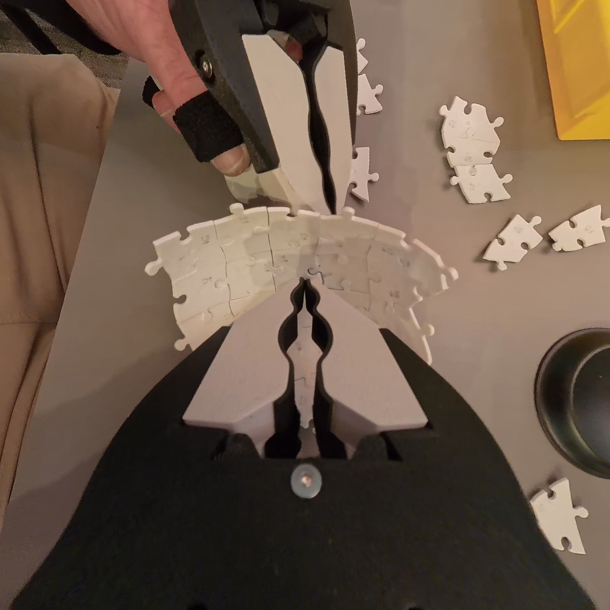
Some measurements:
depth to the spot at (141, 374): 162 millimeters
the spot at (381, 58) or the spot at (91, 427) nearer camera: The spot at (91, 427)
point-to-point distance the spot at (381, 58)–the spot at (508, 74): 95 millimeters
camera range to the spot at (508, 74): 190 millimeters
